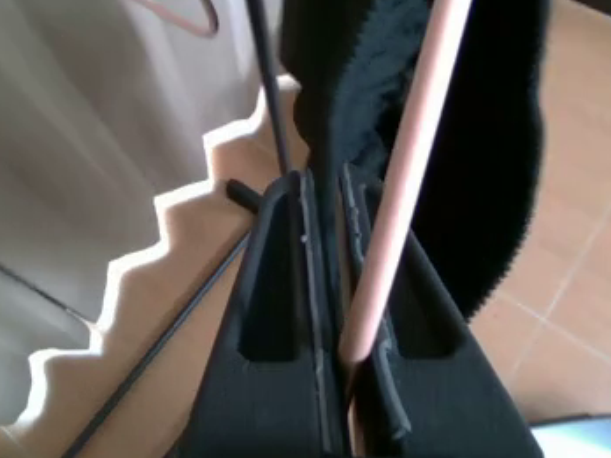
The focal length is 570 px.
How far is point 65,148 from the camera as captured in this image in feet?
2.842

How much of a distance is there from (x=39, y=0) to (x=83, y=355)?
2.435 feet

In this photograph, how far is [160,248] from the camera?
4.105 feet

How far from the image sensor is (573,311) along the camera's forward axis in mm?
1226

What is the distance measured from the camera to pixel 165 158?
1119mm

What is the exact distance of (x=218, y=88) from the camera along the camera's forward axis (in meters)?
1.133

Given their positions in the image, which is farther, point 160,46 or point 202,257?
point 202,257

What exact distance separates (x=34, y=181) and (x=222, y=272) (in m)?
0.470

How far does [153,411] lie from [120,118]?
0.572 m

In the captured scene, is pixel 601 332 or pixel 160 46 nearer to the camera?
pixel 160 46

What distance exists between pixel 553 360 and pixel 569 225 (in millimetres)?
300

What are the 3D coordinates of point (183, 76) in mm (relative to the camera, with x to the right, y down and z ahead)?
(-221, -275, 1014)

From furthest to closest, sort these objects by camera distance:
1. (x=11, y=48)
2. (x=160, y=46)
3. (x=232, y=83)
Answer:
(x=232, y=83) → (x=160, y=46) → (x=11, y=48)

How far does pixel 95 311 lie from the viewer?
118.3 centimetres

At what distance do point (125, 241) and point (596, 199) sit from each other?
103.4 cm

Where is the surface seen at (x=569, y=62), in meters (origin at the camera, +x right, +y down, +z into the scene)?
(0.658, -0.418, 1.444)

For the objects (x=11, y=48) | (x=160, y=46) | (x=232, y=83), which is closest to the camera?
(x=11, y=48)

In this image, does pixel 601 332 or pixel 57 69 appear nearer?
pixel 57 69

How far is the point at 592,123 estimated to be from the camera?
1369 mm

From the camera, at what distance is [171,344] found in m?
1.167

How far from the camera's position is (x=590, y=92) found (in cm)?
140.5

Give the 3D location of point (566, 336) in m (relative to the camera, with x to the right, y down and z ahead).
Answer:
(0.535, 0.220, 1.206)

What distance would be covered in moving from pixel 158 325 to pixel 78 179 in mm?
385
